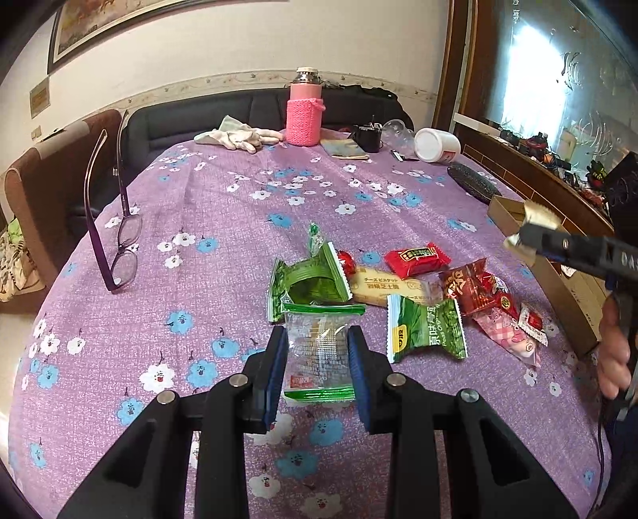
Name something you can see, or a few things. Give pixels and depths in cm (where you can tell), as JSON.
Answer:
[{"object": "bench", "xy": [223, 248], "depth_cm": 23.1}, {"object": "cardboard box", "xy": [507, 210]}]

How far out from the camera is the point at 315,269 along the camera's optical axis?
175 millimetres

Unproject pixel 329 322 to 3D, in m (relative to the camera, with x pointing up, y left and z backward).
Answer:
(-0.026, -0.006, -0.115)

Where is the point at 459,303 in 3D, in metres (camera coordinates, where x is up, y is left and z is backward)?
(-0.029, -0.120, -0.180)

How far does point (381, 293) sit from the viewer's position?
192mm

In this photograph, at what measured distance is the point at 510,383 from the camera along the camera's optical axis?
5.48 inches

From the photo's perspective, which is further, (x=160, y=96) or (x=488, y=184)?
(x=160, y=96)

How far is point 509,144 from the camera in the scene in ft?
2.778

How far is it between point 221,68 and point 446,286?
5.601ft

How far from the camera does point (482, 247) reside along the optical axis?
0.249 metres

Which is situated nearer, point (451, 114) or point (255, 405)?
point (255, 405)

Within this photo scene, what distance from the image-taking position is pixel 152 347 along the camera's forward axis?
0.477ft

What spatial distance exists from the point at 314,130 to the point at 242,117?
96.1cm

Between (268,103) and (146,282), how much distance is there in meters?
1.355

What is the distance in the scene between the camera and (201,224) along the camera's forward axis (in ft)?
0.835

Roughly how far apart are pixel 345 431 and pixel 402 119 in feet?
5.610

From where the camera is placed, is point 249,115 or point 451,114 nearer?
point 249,115

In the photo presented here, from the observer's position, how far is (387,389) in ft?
0.241
